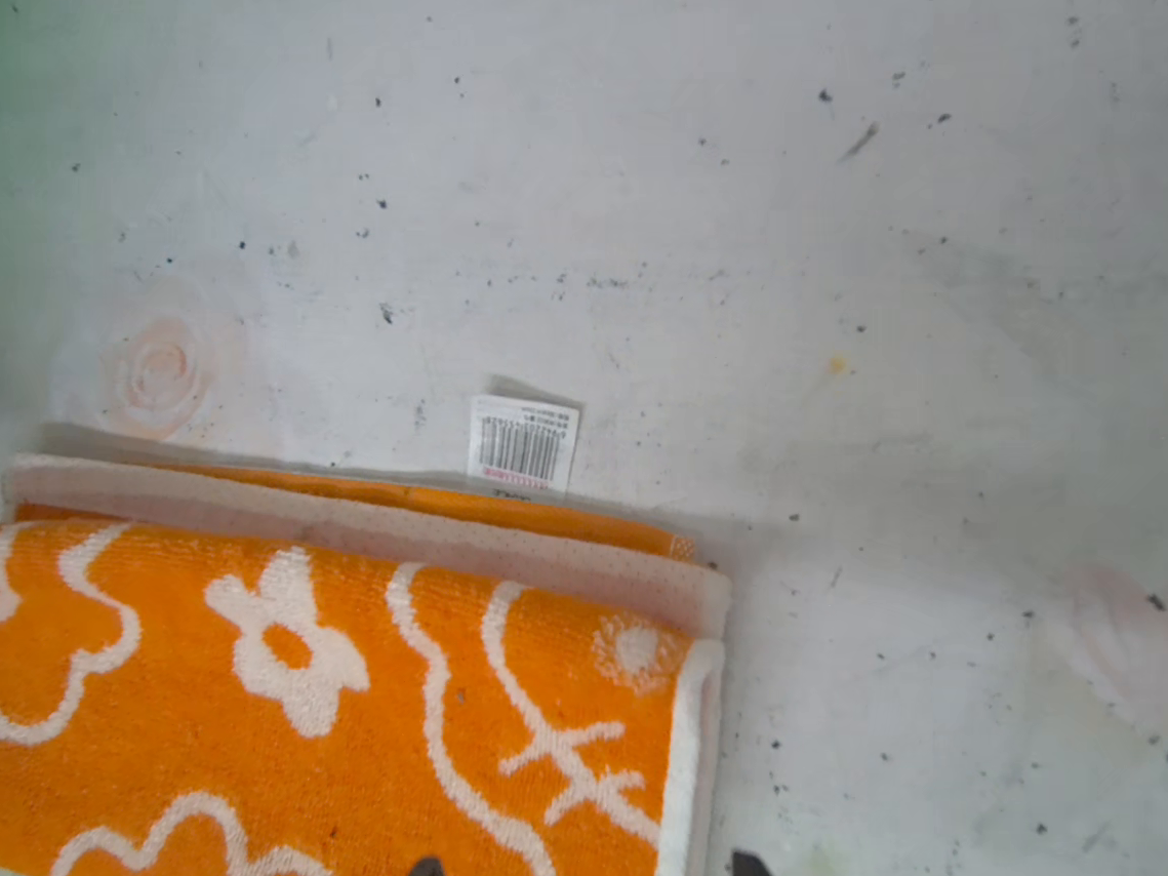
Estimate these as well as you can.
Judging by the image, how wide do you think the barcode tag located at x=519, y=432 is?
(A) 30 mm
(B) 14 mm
A
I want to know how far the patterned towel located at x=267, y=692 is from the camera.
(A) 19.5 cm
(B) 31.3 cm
A
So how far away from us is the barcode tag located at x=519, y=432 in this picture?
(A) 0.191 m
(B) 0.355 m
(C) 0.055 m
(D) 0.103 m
A
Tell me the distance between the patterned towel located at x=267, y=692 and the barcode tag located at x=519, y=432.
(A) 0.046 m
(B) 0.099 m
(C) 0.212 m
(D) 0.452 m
B
